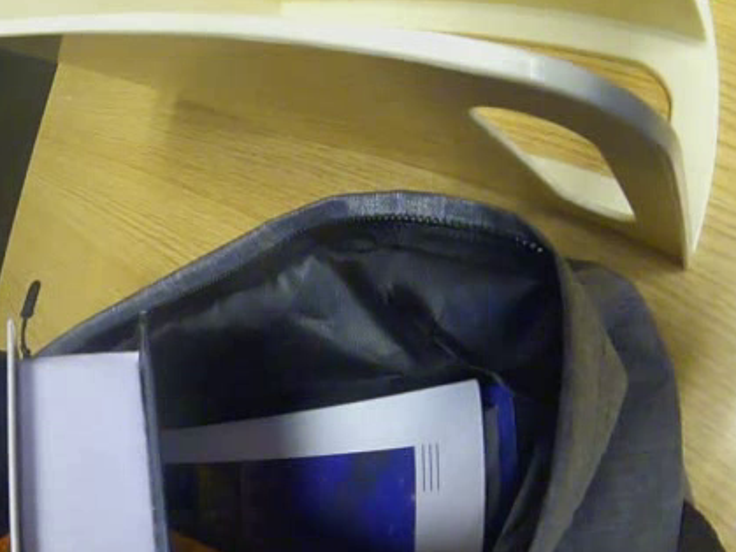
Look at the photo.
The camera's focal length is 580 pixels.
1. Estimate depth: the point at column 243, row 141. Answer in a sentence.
It's 30.3 centimetres away.
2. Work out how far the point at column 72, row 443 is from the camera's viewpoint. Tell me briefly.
Close to 10.3 centimetres.
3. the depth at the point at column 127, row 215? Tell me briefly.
Depth: 36.6 centimetres.
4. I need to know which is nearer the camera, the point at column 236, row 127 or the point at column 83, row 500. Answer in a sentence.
The point at column 83, row 500 is closer.
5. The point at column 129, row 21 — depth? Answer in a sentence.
The depth is 10.0 centimetres.
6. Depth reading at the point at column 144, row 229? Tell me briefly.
Looks like 35.0 centimetres.
